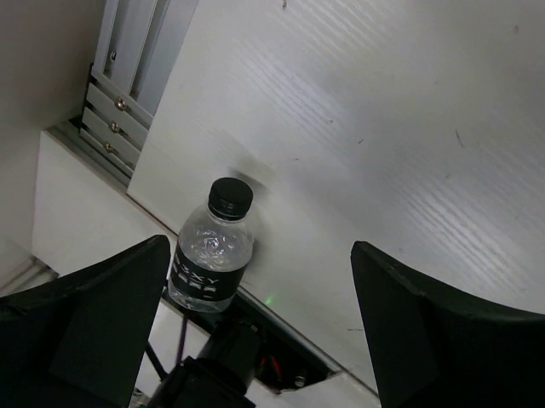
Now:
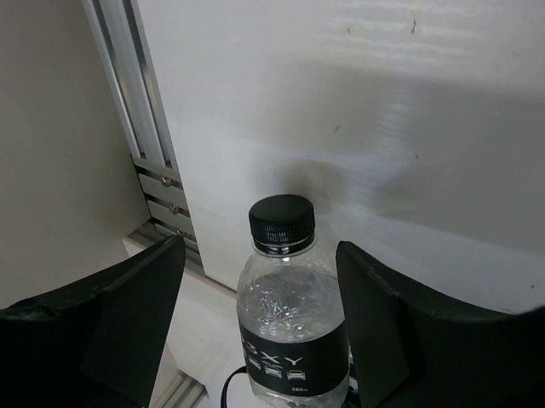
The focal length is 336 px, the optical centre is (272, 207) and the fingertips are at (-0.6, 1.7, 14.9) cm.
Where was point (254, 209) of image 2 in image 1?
[216, 184]
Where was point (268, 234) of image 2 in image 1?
[220, 204]
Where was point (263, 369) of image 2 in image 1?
[188, 282]
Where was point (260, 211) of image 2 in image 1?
[220, 188]
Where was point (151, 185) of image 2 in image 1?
[98, 98]
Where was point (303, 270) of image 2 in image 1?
[233, 232]
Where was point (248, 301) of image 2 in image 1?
[193, 240]
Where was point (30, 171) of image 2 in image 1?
out of view
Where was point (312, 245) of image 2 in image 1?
[243, 219]
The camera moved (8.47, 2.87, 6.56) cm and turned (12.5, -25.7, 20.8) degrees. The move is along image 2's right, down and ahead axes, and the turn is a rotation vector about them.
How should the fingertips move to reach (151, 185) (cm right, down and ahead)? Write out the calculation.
In image 1: (98, 98)
Lens distortion: small
Without the rotation = (98, 98) rotated by (-12.5, 25.7, -20.8) degrees = (252, 216)
Disparity in x = 252 - 151 = 101 px
Pixels from centre = 252 - 272 = -20 px
Depth = (focal length * move right - pixels from centre * move ahead) / disparity = (336 * 8.47 - (-20) * 6.56) / 101 = (2845.92 - (-131.2)) / 101 = 2977.12 / 101 = 29.5 cm
Right of the camera = (x - centre x) * depth / focal length = (151 - 272) * 29.5 / 336 = -10.6 cm
Down from the camera = (y - centre y) * depth / focal length = (185 - 207) * 29.5 / 336 = -1.9 cm
From the fingertips = (right, down, depth) - fingertips = (-10.6, -1.9, 29.5) - (-0.6, 1.7, 14.9) = (-10.0, -3.6, 14.6) cm
Between the fingers? no
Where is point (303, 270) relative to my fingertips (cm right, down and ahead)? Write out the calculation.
In image 1: (233, 232)
Lens distortion: small
Without the rotation = (233, 232) rotated by (-12.5, 25.7, -20.8) degrees = (415, 296)
Disparity in x = 415 - 303 = 112 px
Pixels from centre = 415 - 272 = 143 px
Depth = (focal length * move right - pixels from centre * move ahead) / disparity = (336 * 8.47 - 143 * 6.56) / 112 = (2845.92 - 938.08) / 112 = 1907.84 / 112 = 17.0 cm
Right of the camera = (x - centre x) * depth / focal length = (303 - 272) * 17.0 / 336 = 1.6 cm
Down from the camera = (y - centre y) * depth / focal length = (270 - 207) * 17.0 / 336 = 3.2 cm
From the fingertips = (right, down, depth) - fingertips = (1.6, 3.2, 17.0) - (-0.6, 1.7, 14.9) = (2.2, 1.5, 2.1) cm
Between the fingers? no
